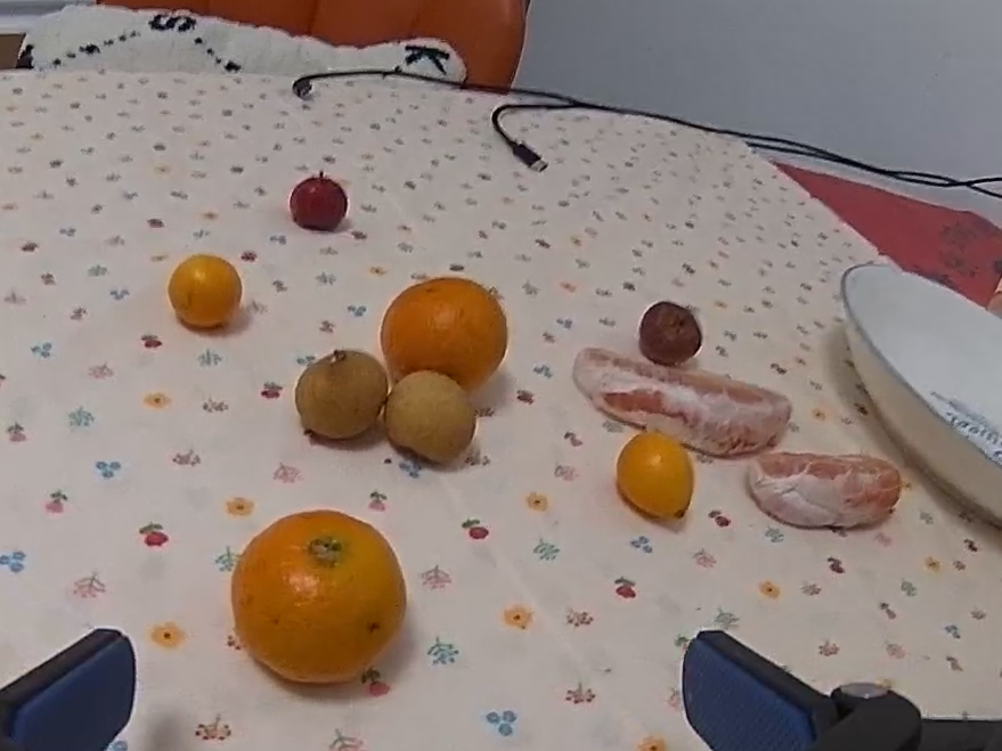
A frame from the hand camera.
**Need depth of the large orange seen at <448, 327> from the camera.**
26 cm.

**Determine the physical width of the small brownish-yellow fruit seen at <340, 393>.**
3 cm.

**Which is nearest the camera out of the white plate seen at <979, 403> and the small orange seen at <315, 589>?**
The small orange.

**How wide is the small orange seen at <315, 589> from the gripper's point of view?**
4 cm.

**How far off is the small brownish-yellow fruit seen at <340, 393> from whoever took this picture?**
24 cm.

